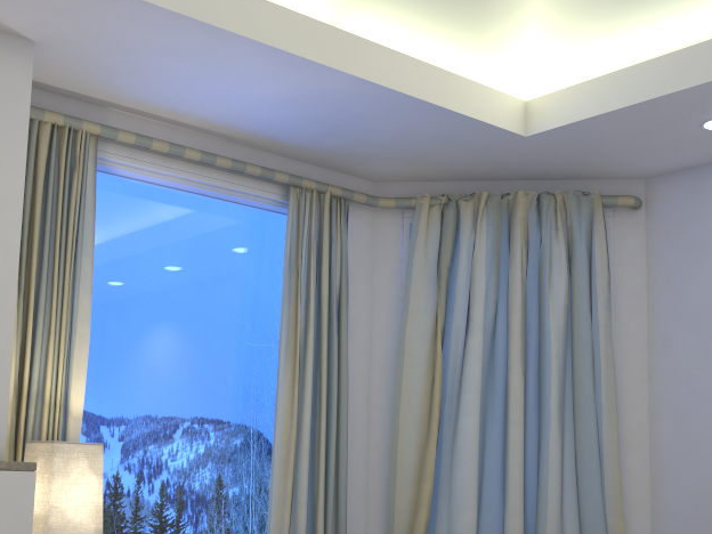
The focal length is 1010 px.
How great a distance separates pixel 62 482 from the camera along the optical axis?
315cm

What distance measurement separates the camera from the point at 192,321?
13.5 ft

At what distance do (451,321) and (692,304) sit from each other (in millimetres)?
1018

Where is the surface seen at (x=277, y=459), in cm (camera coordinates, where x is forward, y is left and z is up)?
(412, 32, -79)

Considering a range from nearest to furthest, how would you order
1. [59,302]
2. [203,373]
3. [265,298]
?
[59,302] < [203,373] < [265,298]

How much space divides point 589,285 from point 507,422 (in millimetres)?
701

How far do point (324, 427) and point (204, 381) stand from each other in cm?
55

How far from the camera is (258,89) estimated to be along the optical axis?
12.1 feet

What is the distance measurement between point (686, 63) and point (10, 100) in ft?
7.58

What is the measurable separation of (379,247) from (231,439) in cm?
118

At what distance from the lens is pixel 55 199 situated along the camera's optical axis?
3639mm

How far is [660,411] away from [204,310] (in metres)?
2.01

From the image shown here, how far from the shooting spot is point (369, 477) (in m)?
4.53

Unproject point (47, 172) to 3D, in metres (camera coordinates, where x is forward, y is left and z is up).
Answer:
(3.63, 1.12, 0.34)

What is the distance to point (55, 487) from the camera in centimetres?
313

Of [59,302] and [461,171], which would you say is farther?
[461,171]

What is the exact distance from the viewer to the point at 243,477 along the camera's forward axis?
4.16 meters

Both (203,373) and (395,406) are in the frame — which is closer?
(203,373)

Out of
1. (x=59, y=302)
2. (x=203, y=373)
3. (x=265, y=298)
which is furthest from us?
(x=265, y=298)

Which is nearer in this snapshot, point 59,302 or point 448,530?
point 59,302

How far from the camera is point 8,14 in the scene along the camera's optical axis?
310 cm

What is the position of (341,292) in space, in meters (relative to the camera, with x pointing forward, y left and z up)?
(4.48, 0.06, -0.11)

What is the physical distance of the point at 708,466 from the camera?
167 inches
